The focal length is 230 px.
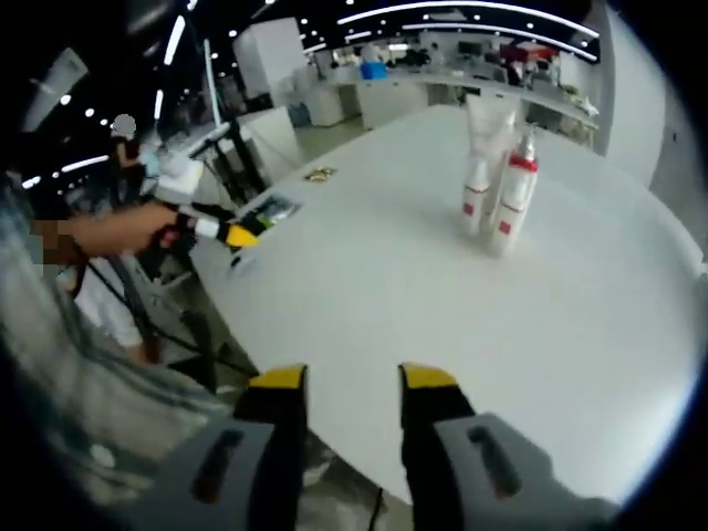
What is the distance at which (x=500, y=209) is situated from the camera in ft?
0.721

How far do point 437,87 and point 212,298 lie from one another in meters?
3.096

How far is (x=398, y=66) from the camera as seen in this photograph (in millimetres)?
3162

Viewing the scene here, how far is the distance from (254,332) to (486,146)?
1.152ft

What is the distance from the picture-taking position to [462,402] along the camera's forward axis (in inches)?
2.82

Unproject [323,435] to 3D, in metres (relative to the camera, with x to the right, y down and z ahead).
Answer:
(-0.028, 0.160, 0.171)

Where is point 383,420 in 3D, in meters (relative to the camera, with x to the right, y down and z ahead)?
(0.027, 0.143, 0.174)

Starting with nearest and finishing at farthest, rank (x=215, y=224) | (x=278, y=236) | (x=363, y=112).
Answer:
(x=215, y=224)
(x=278, y=236)
(x=363, y=112)

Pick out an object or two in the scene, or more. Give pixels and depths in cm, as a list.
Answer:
- table [498,332]: 20.6 cm
- packet [266,210]: 43.6 cm

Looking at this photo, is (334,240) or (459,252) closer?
(459,252)

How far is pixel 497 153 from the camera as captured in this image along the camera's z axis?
203 millimetres

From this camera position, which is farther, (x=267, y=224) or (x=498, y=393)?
(x=267, y=224)

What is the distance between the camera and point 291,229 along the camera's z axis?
0.384 metres

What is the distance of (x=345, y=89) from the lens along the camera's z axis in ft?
9.309

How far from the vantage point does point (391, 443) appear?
15.8 centimetres

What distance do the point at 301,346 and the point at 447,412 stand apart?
0.198 metres

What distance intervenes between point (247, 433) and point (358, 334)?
0.192m

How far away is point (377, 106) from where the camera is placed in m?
2.333
